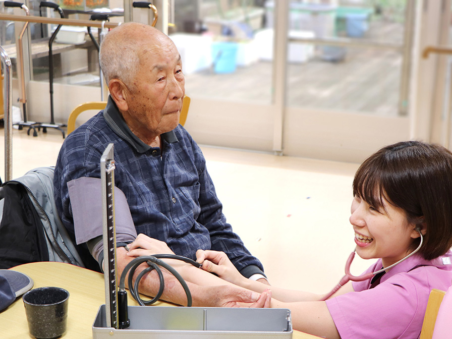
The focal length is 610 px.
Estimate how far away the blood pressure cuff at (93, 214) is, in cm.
142.2
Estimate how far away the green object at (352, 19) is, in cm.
483.2
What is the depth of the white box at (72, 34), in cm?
443.8
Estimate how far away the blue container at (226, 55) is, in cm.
523.0
